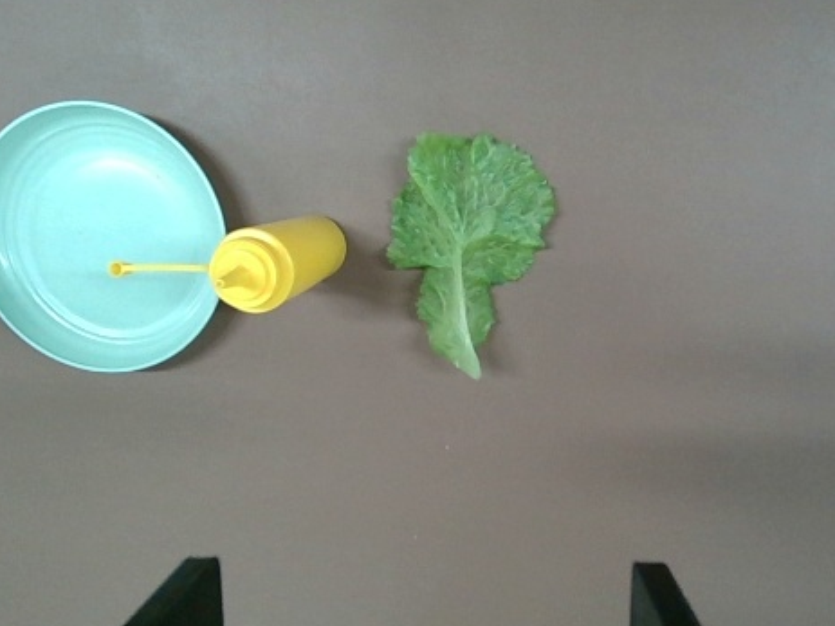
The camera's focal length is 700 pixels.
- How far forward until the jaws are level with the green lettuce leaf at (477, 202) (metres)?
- 0.349 metres
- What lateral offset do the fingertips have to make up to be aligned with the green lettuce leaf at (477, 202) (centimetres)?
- 1.3 centimetres right
